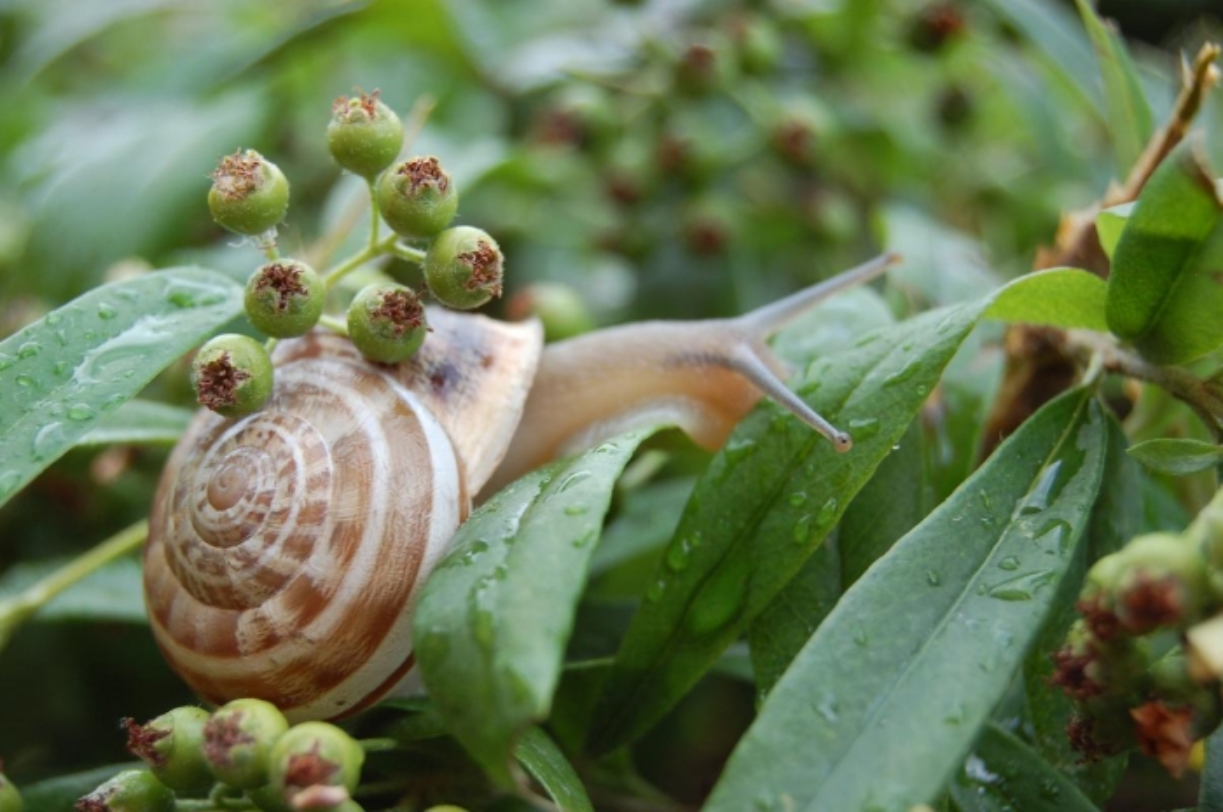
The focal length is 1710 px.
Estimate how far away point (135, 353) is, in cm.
9.2
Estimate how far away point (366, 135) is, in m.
0.10
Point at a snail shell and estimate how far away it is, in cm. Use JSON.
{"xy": [327, 514], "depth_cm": 9.4}
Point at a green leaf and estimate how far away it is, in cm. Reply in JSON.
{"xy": [769, 512], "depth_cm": 9.4}
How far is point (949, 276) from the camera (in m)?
0.12
